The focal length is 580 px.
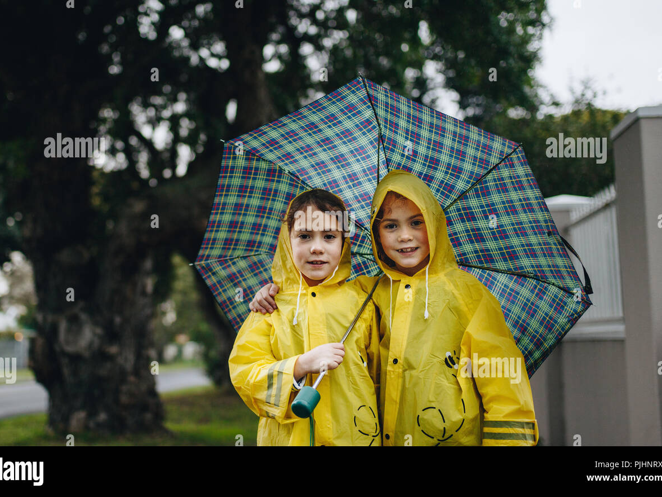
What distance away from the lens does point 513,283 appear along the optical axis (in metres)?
3.14

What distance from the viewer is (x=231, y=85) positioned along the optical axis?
1044 cm

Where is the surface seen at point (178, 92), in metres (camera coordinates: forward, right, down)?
(11.26, -2.99, -3.07)

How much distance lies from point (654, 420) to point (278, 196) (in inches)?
137

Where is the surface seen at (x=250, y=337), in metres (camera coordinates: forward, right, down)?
(2.65, -0.37, 0.41)

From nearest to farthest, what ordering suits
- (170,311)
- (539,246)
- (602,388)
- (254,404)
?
(254,404) → (539,246) → (602,388) → (170,311)

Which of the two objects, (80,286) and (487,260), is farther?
(80,286)

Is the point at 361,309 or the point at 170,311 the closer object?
the point at 361,309

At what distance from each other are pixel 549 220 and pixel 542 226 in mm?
42

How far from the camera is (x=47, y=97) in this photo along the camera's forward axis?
9.35 meters

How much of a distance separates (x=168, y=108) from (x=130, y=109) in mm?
726

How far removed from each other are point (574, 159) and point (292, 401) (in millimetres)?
12138

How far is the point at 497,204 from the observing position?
10.1 ft

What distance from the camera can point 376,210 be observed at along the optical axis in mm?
2796

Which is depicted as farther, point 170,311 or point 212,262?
point 170,311

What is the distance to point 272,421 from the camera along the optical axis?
107 inches

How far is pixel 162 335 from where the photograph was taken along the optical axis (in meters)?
53.2

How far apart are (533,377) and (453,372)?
485cm

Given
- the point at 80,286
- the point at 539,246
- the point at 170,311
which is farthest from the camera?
the point at 170,311

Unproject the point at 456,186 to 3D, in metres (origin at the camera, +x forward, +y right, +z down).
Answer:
(3.10, 0.67, -0.33)

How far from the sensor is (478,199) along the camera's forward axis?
10.2 feet

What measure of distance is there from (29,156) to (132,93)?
6.67ft

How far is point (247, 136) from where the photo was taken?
332 cm
